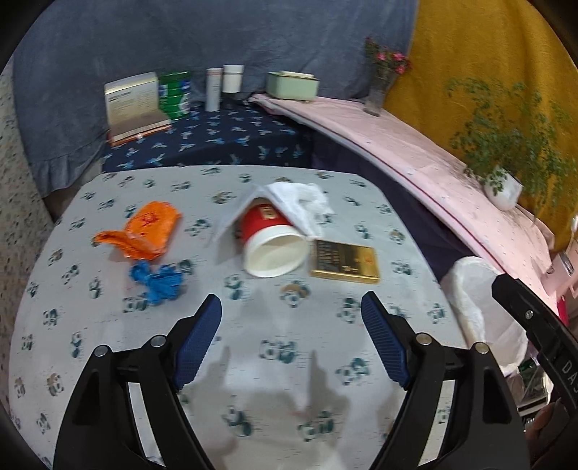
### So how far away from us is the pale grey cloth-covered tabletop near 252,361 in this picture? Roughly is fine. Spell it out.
nineteen centimetres

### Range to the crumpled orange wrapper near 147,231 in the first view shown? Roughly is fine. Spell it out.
twenty-six centimetres

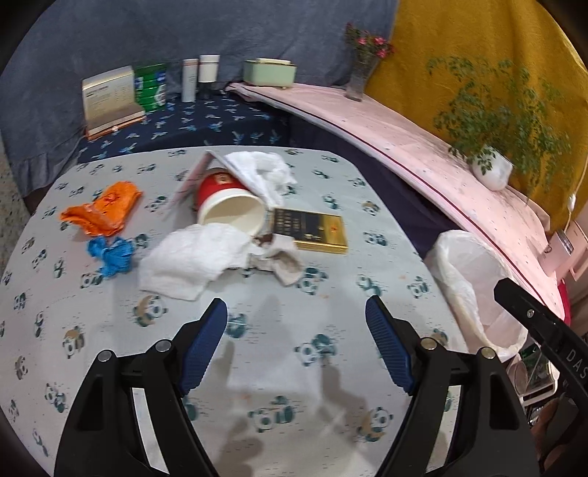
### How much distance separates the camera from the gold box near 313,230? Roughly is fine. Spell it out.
twenty-seven centimetres

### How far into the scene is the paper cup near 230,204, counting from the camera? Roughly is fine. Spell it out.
twenty-two centimetres

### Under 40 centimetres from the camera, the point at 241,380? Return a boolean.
true

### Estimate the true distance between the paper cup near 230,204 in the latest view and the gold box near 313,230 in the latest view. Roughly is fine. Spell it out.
ten centimetres

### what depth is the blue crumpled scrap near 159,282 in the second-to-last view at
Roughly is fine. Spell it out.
twenty-one centimetres

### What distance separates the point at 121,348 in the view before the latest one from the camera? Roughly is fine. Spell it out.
sixteen centimetres

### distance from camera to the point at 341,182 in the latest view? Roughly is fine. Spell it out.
thirty-nine centimetres

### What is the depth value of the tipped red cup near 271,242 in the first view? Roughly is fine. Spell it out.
twenty-three centimetres

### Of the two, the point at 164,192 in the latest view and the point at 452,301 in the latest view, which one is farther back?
the point at 164,192 in the latest view

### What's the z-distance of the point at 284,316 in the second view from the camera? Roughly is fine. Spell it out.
twenty centimetres

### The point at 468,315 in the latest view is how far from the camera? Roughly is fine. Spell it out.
twenty-one centimetres

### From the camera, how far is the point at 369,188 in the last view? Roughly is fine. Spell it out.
forty centimetres

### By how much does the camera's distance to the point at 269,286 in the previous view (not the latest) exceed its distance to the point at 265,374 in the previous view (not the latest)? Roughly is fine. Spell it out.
seven centimetres

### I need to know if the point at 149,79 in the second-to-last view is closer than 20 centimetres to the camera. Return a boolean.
false

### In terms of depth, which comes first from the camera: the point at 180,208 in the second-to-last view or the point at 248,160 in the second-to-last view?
the point at 180,208 in the second-to-last view

